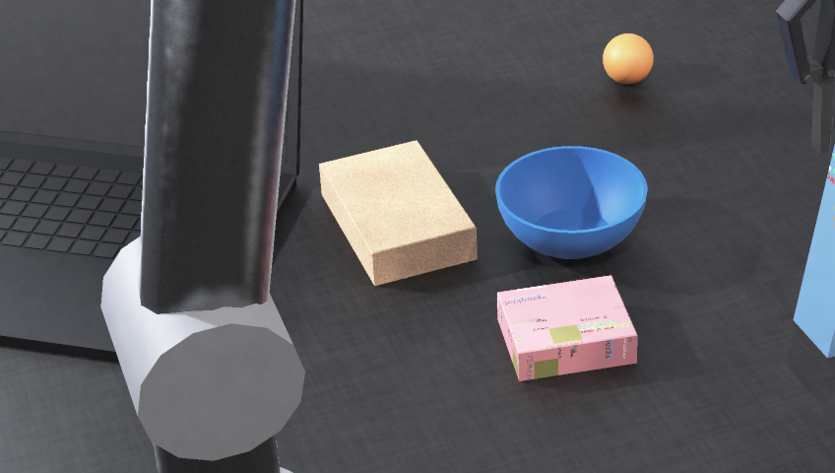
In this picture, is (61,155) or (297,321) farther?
(61,155)

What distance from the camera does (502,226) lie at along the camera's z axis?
1486 millimetres

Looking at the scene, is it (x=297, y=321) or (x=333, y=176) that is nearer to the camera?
(x=297, y=321)

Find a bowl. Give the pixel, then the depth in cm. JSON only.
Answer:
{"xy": [571, 200], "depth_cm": 149.3}

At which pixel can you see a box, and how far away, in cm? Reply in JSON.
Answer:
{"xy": [398, 213], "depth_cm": 145.3}

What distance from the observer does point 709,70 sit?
1656 mm

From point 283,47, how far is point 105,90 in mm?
608

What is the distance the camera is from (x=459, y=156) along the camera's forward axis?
61.70 inches

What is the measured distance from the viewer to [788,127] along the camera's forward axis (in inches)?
62.14

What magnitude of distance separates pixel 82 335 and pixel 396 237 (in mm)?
241

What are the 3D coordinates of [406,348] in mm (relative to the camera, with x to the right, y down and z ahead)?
(-8, 80, 1372)

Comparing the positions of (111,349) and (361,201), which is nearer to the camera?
(111,349)

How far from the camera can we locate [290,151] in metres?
1.531

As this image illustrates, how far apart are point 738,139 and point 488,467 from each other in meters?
0.435

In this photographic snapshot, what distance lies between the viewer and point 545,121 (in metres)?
1.603

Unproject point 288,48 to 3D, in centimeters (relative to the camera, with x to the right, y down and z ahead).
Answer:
(-6.7, -9.7, 98.9)

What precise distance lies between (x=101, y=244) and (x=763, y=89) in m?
0.574

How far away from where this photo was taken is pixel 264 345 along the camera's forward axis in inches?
41.33

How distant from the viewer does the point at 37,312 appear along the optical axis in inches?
55.36
